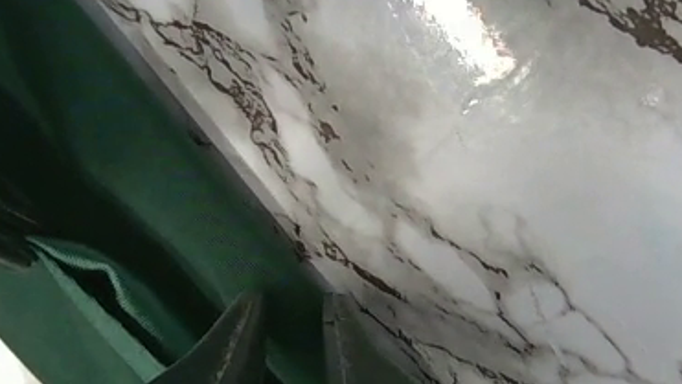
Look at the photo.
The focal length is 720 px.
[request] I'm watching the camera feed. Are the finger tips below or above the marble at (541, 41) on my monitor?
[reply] The finger tips appear below the marble at (541, 41) in the picture.
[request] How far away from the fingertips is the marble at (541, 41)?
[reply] Estimated at 7.1 cm.
